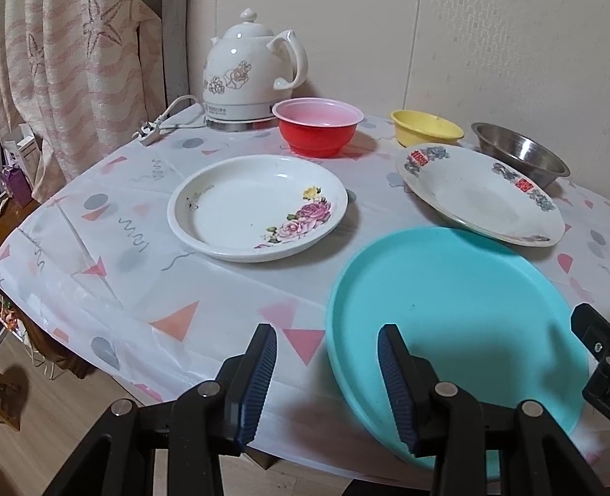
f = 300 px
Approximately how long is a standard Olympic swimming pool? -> 50 metres
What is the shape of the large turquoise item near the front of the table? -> Round and flat
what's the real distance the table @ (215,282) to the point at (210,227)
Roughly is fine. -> About 64 mm.
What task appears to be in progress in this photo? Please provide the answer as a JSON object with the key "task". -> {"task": "handling or arranging dishes on a table with a gripper"}
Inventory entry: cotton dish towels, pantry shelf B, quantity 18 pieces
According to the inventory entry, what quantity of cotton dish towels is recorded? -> The recorded quantity of cotton dish towels is 18 pieces.
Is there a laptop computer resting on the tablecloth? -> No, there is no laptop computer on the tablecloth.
